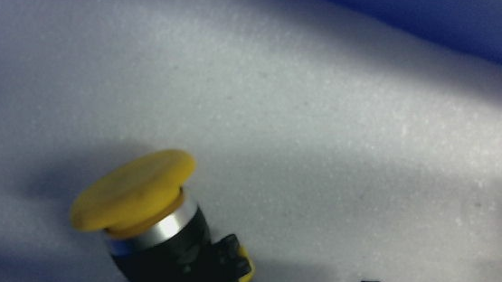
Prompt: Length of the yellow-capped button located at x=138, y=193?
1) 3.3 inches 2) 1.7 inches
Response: 2

